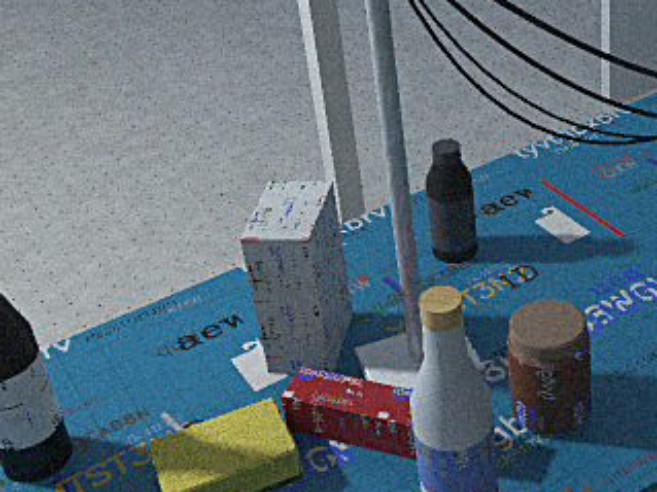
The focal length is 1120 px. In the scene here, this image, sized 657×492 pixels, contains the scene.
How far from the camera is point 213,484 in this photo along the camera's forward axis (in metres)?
0.950

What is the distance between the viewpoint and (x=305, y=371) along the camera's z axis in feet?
3.383

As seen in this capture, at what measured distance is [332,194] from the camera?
106.8 centimetres

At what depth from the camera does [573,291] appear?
1.134 metres

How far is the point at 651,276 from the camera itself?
1135 mm

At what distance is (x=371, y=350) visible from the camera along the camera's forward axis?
108.2 centimetres

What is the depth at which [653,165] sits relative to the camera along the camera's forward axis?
130.4cm

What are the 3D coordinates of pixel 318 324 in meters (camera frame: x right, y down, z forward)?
(-0.009, 0.072, 1.050)

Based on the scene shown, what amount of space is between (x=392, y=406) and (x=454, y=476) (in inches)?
5.78

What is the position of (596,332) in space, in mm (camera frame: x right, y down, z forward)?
(259, 85, 1078)

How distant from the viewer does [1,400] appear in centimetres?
97.6

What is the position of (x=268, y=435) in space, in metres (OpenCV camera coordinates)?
(-0.049, 0.160, 0.980)

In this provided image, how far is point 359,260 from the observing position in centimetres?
123.0
